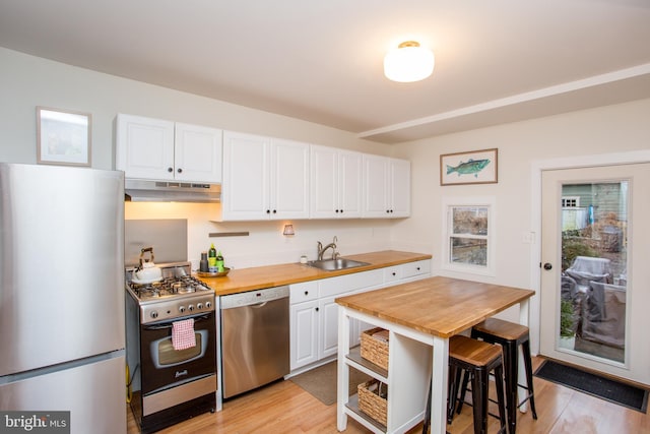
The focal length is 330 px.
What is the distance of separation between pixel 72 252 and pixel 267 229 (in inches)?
72.1

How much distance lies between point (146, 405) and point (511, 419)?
2.35 meters

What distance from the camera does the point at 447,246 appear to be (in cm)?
413

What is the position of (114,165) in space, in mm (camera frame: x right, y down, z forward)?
(-1548, -380, 2400)

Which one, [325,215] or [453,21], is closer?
[453,21]

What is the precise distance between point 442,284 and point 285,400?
5.09ft

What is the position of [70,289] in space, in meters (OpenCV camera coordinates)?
(-1.39, 0.39, 1.79)

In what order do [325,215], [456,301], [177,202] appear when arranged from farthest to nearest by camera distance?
[325,215] > [177,202] > [456,301]

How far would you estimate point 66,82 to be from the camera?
2344 millimetres

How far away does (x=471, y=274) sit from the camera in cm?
390

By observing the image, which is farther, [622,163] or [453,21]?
[622,163]

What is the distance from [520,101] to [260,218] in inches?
99.0

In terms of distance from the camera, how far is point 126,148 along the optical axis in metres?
2.32

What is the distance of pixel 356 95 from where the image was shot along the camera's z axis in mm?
2885

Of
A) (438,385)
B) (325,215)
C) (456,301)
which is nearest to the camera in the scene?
(438,385)

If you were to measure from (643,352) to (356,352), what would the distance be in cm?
257

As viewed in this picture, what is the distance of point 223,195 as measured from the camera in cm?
279

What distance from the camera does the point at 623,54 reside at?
210 cm

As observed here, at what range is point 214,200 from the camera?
273 centimetres

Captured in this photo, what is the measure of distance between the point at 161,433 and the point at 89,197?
5.25 feet

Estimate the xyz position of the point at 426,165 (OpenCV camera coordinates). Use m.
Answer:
(1.34, -0.69, 4.32)

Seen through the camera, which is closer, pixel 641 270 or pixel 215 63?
pixel 215 63

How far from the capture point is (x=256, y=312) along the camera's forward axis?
2570 mm
